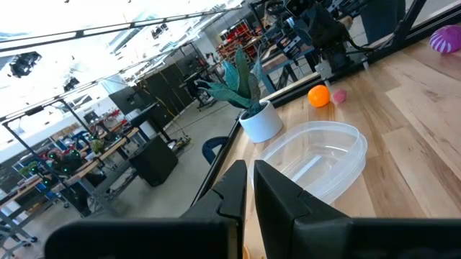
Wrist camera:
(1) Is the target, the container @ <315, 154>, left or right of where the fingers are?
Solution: Right for the container @ <315, 154>.
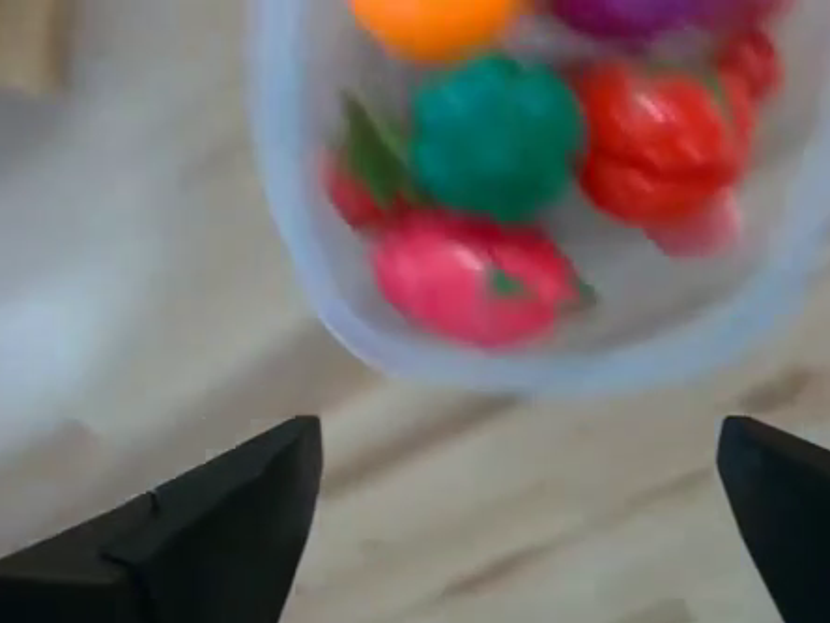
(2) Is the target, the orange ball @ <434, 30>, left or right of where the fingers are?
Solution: Left for the orange ball @ <434, 30>.
